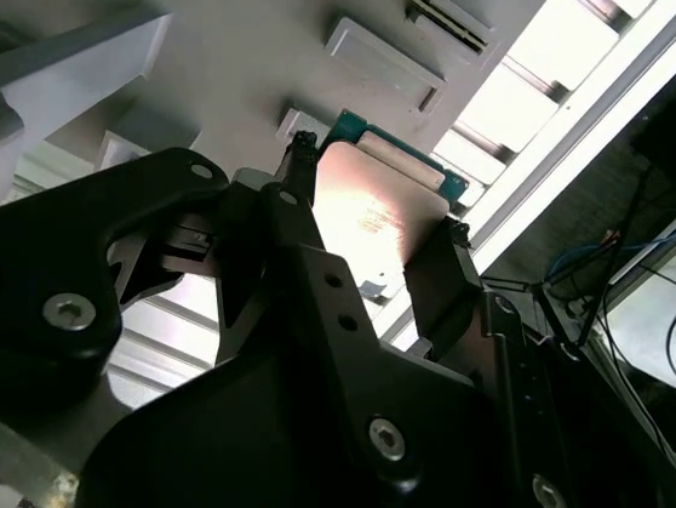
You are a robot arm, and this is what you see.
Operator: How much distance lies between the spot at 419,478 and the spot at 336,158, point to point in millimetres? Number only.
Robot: 93
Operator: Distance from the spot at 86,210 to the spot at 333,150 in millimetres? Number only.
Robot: 71
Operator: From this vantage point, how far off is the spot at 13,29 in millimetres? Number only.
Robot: 217
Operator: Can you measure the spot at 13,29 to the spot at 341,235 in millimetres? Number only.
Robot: 194
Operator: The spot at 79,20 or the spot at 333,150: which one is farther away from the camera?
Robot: spot at 79,20
